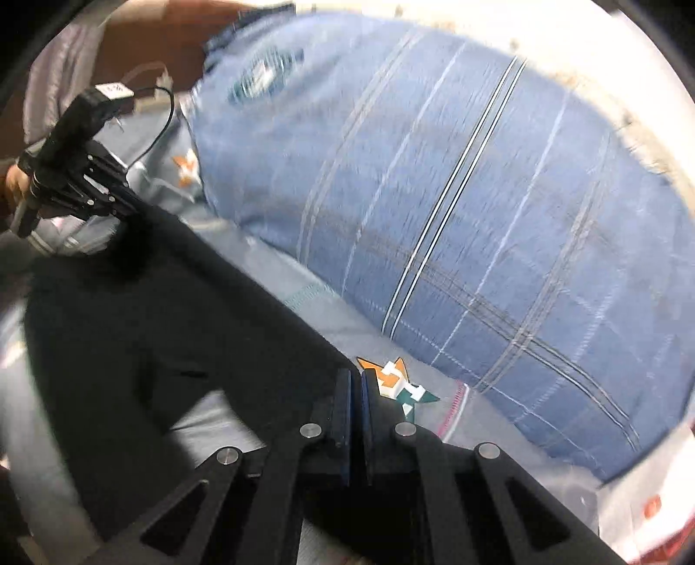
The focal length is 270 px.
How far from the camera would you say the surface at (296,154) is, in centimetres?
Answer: It's roughly 34.6 centimetres from the lens.
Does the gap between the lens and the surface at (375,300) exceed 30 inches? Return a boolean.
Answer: false
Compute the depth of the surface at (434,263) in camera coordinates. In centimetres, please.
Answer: 30.3 centimetres.
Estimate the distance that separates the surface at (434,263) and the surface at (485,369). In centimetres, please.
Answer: Estimated: 15.1 centimetres.
